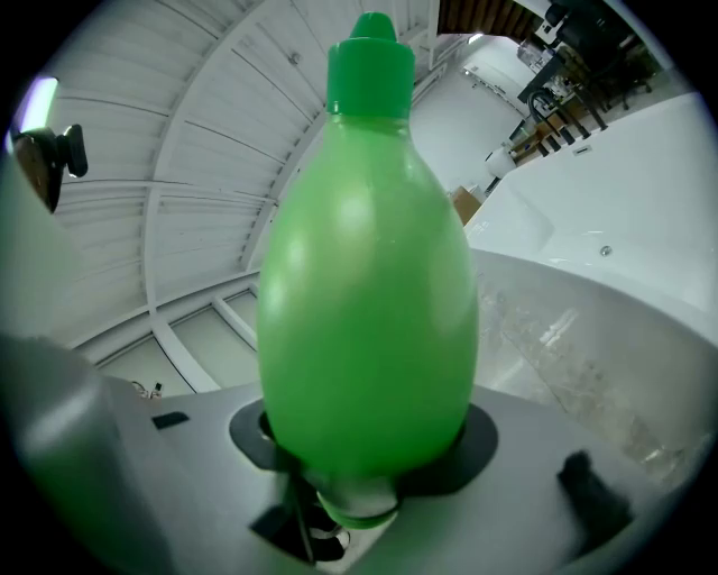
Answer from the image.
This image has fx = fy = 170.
Operator: How far does the surface at column 212, row 254 lie from the point of view of this shot? A rough figure will do. Don't use digits.
Robot: Two hundred nine centimetres.
Operator: Compute the depth of the green bottle seen at column 365, row 304 in camera coordinates. A rough figure will do. Don't use digits.
Robot: Five centimetres.
Operator: From this vantage point, how far off is the surface at column 244, row 256? A rough figure will do. Don't use digits.
Robot: Two hundred seventy-seven centimetres.
